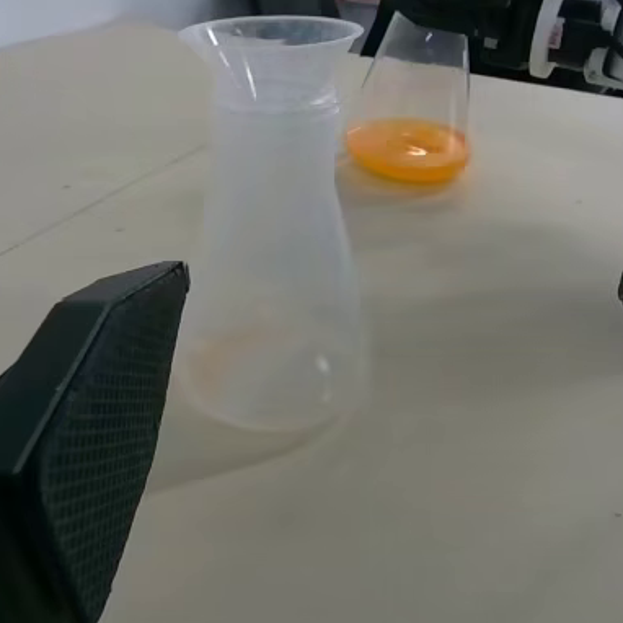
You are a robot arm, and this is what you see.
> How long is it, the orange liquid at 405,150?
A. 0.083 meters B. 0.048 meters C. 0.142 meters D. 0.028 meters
A. 0.083 meters
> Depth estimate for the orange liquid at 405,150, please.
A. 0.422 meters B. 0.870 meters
A. 0.422 meters
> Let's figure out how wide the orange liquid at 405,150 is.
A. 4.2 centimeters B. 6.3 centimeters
A. 4.2 centimeters
